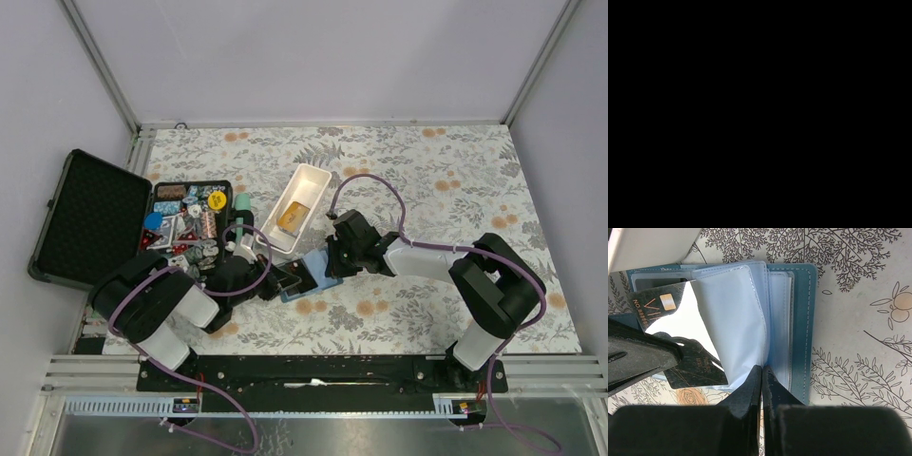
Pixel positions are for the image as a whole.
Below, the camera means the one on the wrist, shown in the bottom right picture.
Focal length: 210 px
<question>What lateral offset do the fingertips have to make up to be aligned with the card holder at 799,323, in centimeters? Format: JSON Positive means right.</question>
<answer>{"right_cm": 2.5}</answer>
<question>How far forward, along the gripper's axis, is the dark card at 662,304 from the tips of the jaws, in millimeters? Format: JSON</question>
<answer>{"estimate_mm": 35}</answer>
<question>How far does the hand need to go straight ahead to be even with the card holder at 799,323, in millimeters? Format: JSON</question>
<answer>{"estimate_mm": 14}</answer>
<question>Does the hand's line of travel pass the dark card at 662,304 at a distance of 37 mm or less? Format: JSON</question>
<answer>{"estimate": false}</answer>
